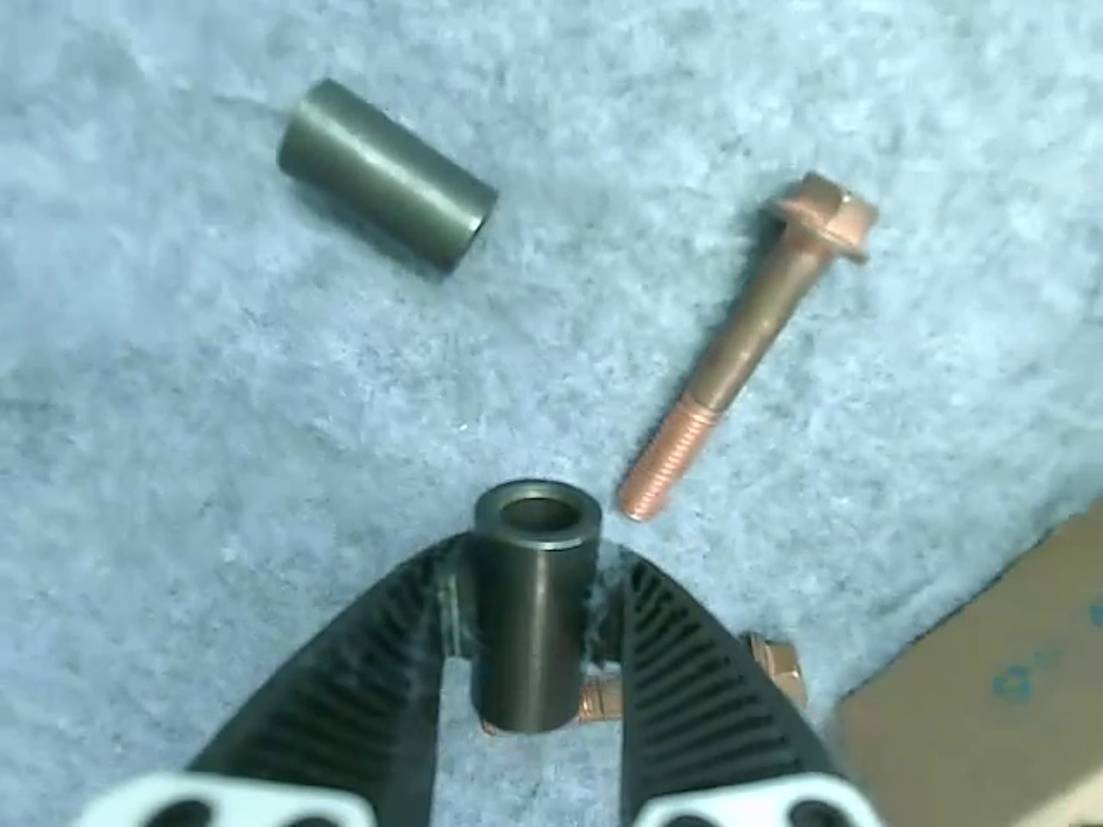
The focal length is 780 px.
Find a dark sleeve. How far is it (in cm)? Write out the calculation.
Pixel: (536, 607)
Opposite edges: (517, 733), (540, 480)
Size in pixels = √((540 − 517)² + (733 − 480)²) = 254 px
Real size ≈ 3.8 cm
Depth = focal length × real size ÷ size in pixels = 780 × 3.8 ÷ 254 = 11.7 cm
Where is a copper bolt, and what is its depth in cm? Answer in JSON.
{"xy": [745, 341], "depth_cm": 14.6}
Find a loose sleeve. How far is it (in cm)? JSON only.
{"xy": [388, 178], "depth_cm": 13.1}
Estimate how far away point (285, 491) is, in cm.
16.9
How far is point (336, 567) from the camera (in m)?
0.176
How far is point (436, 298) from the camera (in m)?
0.154
